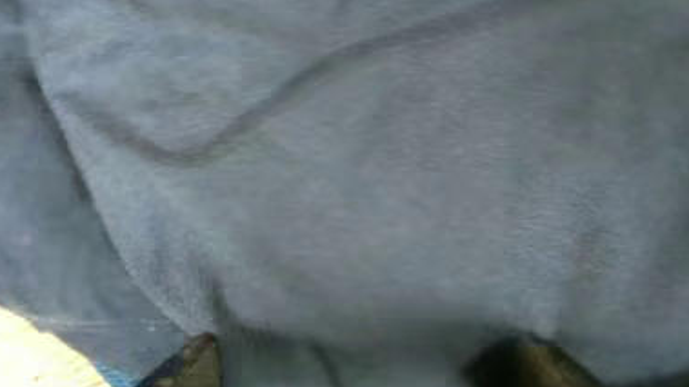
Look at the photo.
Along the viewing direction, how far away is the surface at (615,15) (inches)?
3.7 inches.
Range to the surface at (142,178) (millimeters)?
97 millimeters.
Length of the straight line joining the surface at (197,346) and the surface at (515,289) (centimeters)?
4.8 centimeters.
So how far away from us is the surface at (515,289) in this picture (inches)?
3.5 inches.
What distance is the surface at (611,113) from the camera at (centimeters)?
9.0 centimeters.
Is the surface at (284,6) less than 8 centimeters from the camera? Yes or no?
No.
